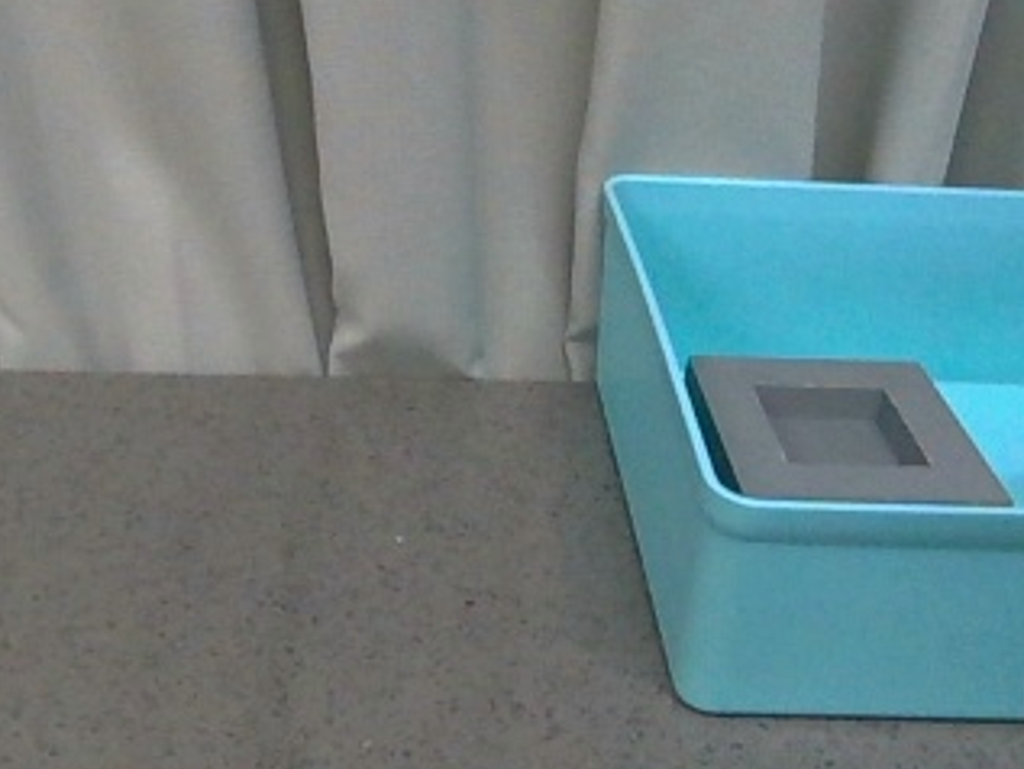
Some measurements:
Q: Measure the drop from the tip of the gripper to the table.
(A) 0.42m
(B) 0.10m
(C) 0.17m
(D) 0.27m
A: (D) 0.27m
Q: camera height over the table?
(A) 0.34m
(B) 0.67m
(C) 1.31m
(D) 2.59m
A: (A) 0.34m
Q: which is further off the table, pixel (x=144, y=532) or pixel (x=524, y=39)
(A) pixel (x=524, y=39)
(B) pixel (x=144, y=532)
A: (A) pixel (x=524, y=39)
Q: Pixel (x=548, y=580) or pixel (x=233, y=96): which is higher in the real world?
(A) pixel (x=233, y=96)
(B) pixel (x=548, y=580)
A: (A) pixel (x=233, y=96)
